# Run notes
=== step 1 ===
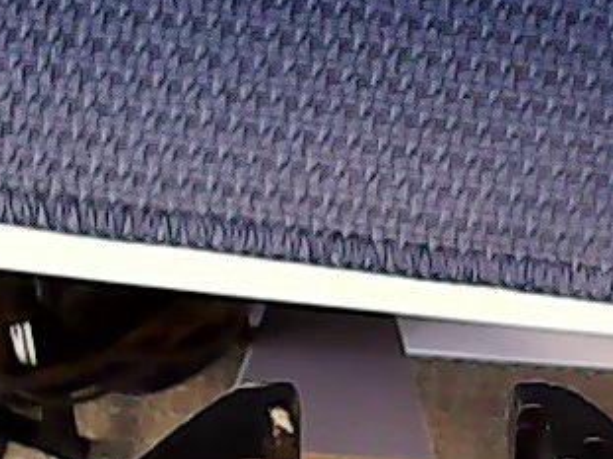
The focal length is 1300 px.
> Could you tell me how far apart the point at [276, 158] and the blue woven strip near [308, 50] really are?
Approximately 28 mm
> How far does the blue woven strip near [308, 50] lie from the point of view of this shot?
Approximately 312 mm
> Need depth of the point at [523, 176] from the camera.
Approximately 317 mm
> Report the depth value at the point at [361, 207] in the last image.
Approximately 320 mm
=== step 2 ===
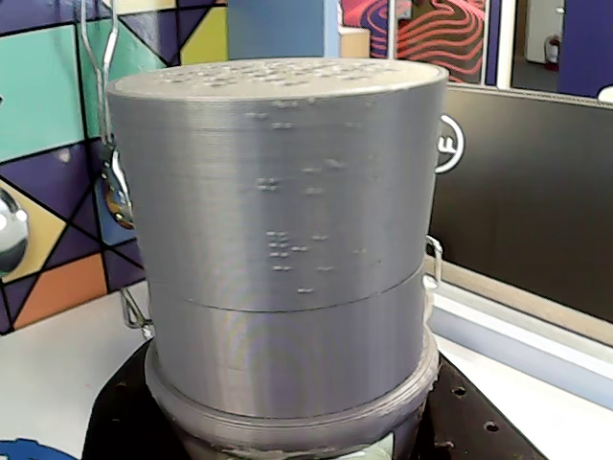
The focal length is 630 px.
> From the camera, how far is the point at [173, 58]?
Approximately 288 mm
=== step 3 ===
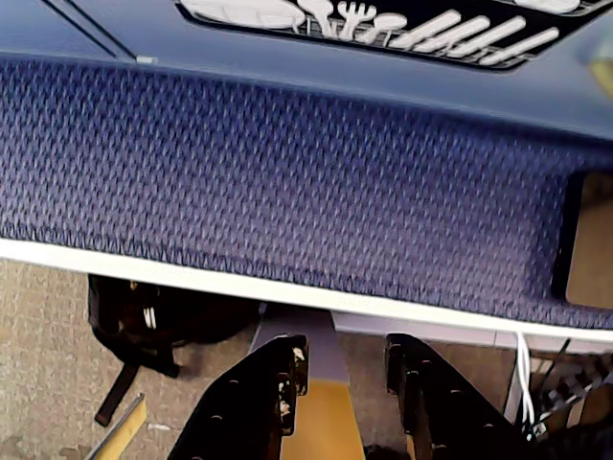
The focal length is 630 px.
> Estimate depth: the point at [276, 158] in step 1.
Approximately 318 mm
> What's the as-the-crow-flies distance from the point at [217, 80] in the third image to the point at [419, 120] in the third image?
Approximately 109 mm
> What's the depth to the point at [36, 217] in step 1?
Approximately 327 mm
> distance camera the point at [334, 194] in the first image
Approximately 319 mm
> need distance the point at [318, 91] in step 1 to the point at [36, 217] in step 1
Approximately 78 mm
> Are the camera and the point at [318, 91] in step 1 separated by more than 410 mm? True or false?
False
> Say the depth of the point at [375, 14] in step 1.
Approximately 310 mm
